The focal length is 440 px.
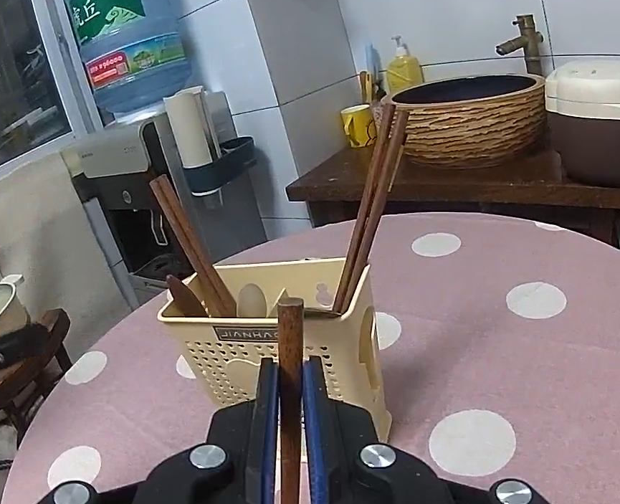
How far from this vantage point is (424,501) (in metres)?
0.06

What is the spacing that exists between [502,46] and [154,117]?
0.81 metres

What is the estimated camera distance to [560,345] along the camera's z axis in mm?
372

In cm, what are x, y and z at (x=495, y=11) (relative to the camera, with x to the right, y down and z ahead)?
(49.2, -62.9, 95.7)

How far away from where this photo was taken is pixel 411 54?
1.15m

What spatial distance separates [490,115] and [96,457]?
0.81 m

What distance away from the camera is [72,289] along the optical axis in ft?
3.56

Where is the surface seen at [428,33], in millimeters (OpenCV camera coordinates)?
(335, -608, 1092)

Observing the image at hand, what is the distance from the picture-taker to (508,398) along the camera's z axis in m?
0.34

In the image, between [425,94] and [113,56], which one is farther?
[425,94]

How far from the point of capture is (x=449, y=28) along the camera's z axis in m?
1.05

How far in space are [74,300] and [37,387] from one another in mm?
497

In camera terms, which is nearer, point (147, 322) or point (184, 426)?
point (184, 426)

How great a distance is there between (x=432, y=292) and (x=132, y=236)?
0.89m

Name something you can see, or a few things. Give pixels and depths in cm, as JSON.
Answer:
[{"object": "rice cooker", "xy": [611, 119], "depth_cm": 54.5}, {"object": "pink table", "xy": [575, 370], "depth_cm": 33.8}, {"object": "wooden sink stand", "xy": [468, 187], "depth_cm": 77.7}, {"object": "cream utensil basket", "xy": [346, 363], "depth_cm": 26.5}]

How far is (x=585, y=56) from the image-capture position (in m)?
0.89

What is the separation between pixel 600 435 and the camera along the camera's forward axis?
27.1 cm

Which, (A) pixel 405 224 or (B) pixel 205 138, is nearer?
(A) pixel 405 224
